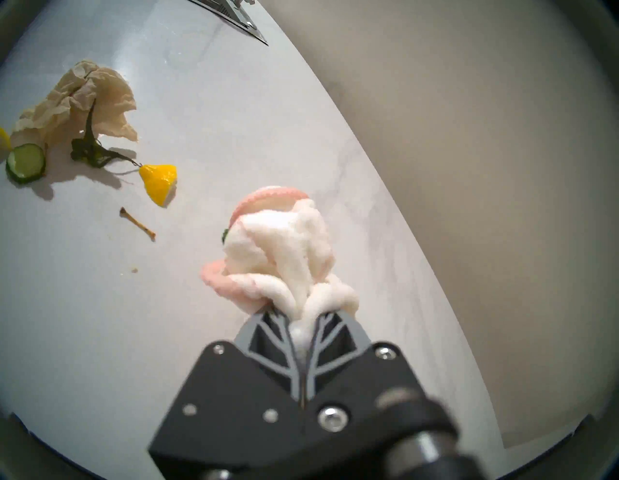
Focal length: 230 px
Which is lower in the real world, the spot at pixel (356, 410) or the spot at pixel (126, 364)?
It's the spot at pixel (126, 364).
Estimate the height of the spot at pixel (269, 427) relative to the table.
It's 3.9 inches up.
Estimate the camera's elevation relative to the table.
It's 5.9 inches up.
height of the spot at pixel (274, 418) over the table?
Its height is 3.9 inches.
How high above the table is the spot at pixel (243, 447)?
It's 3.8 inches up.
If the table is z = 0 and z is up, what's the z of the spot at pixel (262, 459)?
Its height is 4.0 inches.
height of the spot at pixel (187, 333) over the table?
Its height is 0.0 inches.
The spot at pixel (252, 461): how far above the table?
Its height is 4.0 inches.
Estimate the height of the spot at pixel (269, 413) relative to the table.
Its height is 3.9 inches.
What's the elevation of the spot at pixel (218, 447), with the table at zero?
Its height is 3.7 inches.
